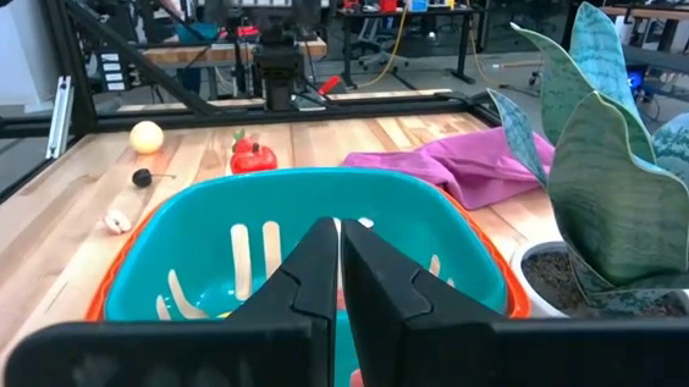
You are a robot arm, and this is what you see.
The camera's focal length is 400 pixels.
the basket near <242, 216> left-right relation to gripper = Left.
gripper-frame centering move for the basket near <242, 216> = Left 6.4 centimetres, down 9.5 centimetres.
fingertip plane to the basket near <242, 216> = 19.5 centimetres.
